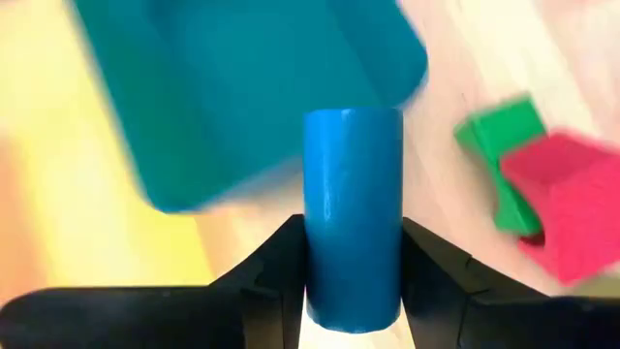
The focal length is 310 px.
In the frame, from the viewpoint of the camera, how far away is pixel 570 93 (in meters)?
0.176

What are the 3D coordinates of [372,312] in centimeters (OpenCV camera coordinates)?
(1.5, 3.4, 7.8)

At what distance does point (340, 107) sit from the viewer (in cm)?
19.2

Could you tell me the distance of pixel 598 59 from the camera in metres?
0.176

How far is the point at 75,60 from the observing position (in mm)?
224

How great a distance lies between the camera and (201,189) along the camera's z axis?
0.525 ft

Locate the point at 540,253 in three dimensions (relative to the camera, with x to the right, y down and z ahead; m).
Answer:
(0.108, 0.036, 0.148)

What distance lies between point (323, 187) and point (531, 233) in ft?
0.389

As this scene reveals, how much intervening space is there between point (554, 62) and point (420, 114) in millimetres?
81

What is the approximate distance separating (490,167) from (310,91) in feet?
0.361

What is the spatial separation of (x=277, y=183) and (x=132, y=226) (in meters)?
0.100

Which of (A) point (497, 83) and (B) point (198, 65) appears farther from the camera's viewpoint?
(B) point (198, 65)

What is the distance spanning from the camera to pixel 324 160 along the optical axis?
7.9cm

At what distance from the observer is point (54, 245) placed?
208 millimetres

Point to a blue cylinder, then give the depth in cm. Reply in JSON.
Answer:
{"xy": [354, 218], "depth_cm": 7.7}

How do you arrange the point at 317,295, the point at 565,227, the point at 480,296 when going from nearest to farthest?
the point at 480,296 < the point at 317,295 < the point at 565,227

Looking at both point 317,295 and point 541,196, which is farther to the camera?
point 541,196

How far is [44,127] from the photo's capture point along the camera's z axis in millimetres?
221
